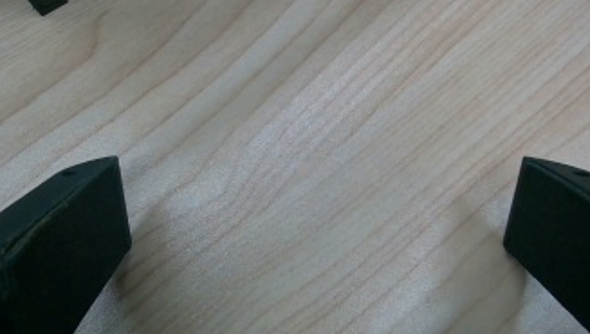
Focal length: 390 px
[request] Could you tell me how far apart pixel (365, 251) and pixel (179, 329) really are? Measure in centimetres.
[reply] ~5.1 centimetres.
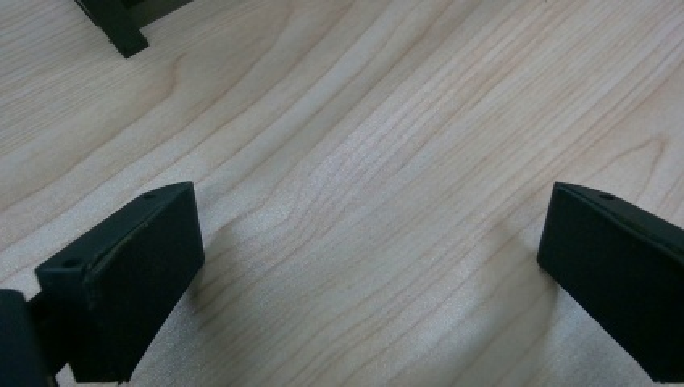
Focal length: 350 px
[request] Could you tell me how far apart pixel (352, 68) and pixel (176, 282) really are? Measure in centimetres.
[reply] ~9.9 centimetres.
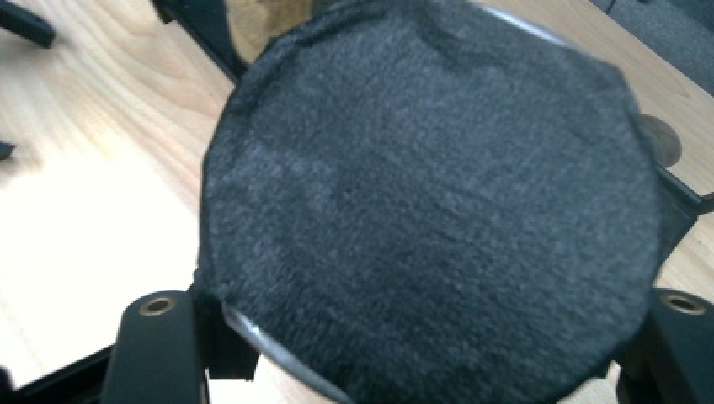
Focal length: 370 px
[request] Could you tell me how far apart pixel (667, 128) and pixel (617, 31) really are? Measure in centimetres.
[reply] ~11.4 centimetres.
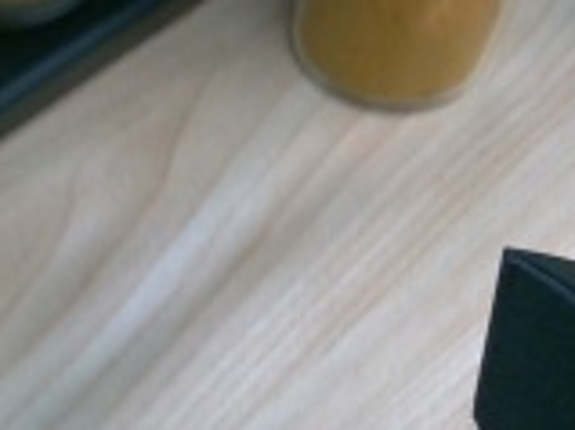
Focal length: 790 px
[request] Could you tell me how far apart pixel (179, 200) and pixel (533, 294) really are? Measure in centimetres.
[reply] ~12.9 centimetres.
